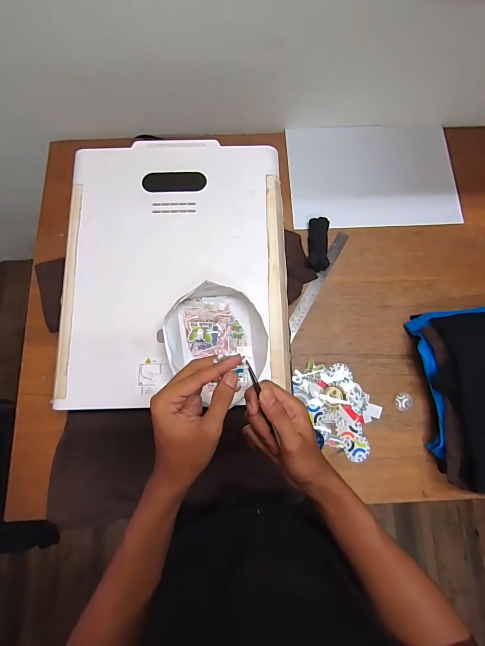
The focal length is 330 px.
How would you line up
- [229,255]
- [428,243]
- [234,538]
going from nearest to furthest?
[234,538], [229,255], [428,243]

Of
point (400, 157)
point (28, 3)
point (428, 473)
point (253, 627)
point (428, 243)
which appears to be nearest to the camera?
point (253, 627)

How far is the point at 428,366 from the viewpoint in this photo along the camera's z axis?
682mm

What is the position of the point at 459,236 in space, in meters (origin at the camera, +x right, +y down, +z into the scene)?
(0.527, -0.211, 0.809)

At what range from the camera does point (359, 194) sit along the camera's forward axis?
98.9 cm

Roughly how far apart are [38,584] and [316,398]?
1.40 meters

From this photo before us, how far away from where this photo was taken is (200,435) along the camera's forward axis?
0.33 m

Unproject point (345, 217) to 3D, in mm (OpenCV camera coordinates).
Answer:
(310, -317, 1002)

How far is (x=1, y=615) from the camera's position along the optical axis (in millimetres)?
1243

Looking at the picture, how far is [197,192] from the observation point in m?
0.65

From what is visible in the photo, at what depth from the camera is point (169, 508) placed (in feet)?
1.08

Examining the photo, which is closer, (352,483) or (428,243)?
(352,483)

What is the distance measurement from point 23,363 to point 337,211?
928 millimetres

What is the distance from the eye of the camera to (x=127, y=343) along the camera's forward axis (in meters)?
0.58

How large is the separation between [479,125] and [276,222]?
0.68 meters

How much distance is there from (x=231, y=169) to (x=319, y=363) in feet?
1.45

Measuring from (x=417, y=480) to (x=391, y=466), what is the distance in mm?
58

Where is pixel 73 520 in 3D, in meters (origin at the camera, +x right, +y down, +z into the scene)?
(-0.331, 0.387, 0.651)

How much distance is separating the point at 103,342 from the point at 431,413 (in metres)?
0.68

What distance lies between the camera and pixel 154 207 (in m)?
0.64

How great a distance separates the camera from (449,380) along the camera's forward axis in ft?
2.13

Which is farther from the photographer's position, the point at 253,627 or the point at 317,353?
the point at 317,353

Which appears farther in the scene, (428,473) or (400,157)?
(400,157)
